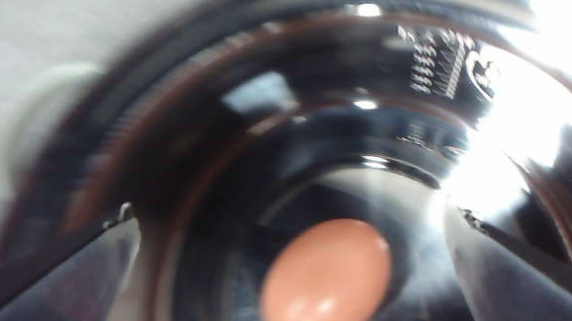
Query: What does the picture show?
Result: It shows a gripper's view down into a glossy dark container holding a brown egg.
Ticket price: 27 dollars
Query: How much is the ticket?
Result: 27 dollars
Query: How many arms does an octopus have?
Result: Eight arms
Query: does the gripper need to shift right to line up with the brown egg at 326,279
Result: yes
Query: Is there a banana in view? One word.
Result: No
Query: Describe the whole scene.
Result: A smooth, orange-brown egg-shaped object sits inside a dark, shiny round container with pale markings on its inner wall. Bright light reflects off the right side of the container. Two gripper fingers reach in from the left and right edges, and the picture is somewhat blurry.
